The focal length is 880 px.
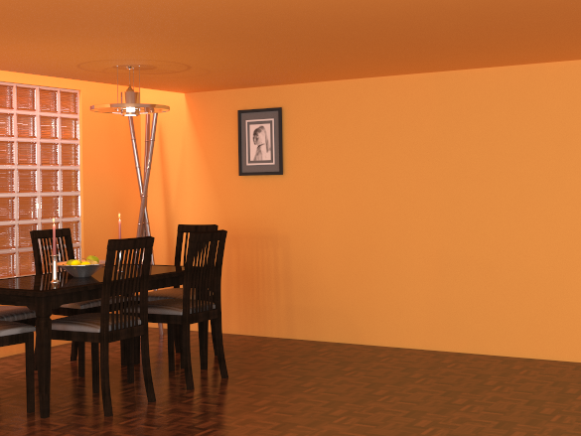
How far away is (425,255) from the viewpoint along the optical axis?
5.43 metres

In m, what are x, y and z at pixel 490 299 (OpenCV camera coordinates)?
(1.19, 0.49, 5.21)

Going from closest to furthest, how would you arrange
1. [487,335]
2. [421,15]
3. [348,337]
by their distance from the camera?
[421,15], [487,335], [348,337]

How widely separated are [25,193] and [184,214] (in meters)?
1.16

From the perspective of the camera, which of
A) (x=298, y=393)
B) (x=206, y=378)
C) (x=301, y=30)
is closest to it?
(x=301, y=30)

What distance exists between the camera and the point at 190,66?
4.97 metres

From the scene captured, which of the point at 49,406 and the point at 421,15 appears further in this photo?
the point at 49,406

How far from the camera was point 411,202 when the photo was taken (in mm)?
5463

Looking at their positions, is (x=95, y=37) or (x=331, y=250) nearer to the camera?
(x=95, y=37)

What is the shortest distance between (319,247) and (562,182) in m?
1.68

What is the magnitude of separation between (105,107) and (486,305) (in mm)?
2469

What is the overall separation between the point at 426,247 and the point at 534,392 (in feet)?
4.51

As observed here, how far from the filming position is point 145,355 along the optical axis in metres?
4.34

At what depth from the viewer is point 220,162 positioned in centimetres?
626

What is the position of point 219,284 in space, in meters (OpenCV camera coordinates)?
(-0.38, 0.36, 4.82)

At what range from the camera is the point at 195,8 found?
132 inches

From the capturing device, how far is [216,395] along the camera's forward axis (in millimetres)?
4435

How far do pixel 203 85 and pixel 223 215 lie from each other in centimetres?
93

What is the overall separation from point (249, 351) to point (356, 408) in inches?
63.2

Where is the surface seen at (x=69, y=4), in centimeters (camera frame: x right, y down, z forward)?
(-82, -79, 327)

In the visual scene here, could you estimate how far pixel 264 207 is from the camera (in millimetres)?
6067

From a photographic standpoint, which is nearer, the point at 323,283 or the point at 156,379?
the point at 156,379

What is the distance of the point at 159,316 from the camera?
15.4 ft
